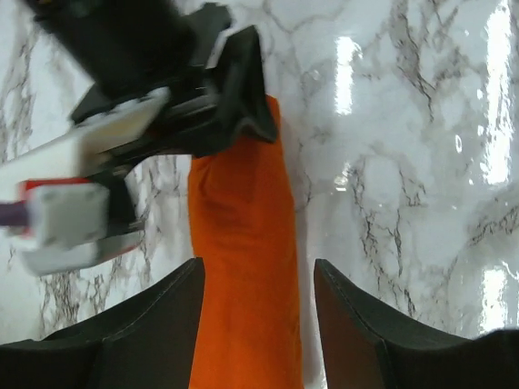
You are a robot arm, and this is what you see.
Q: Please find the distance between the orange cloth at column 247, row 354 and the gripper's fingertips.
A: 9.4 cm
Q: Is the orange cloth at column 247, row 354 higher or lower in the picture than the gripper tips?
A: lower
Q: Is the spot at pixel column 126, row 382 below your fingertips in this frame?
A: yes
